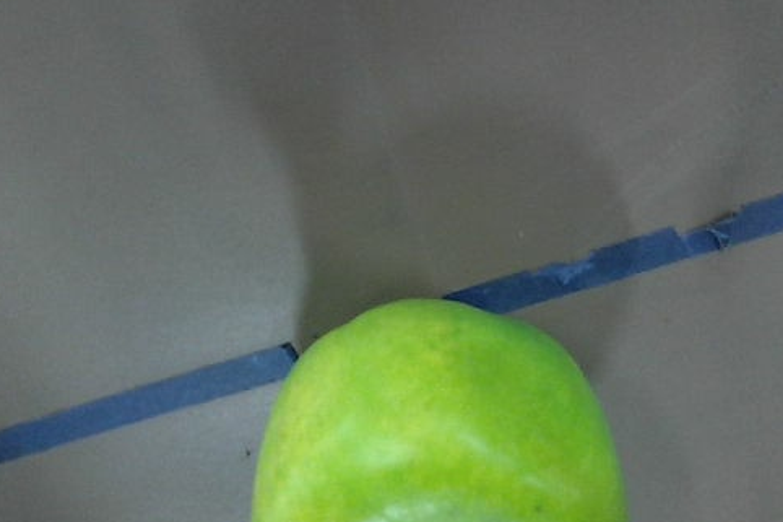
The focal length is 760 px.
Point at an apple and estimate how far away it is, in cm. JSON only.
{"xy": [442, 514], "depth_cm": 13.3}
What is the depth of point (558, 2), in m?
0.159
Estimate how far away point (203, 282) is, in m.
0.185
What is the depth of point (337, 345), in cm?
15.4
